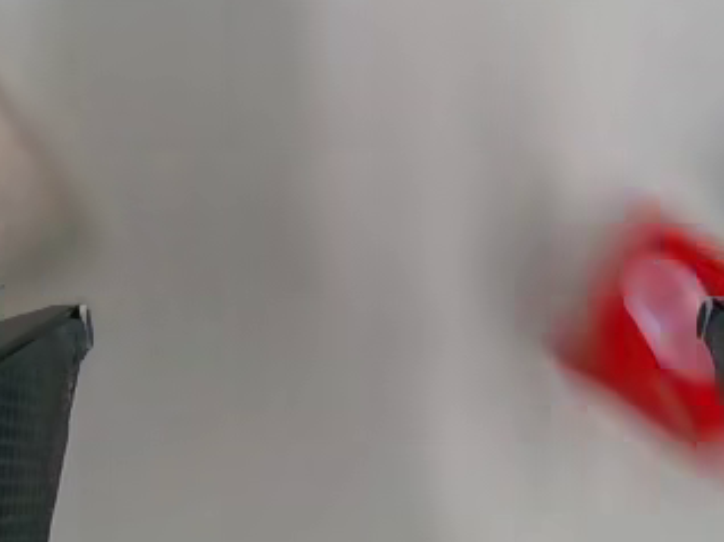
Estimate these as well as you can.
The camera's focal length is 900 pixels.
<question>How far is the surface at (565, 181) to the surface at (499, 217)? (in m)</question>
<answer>0.016 metres</answer>
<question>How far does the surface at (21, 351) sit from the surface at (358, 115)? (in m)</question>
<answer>0.111 metres</answer>
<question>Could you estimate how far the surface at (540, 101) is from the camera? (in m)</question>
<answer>0.186 metres</answer>
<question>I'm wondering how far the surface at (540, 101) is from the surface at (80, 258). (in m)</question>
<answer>0.097 metres</answer>
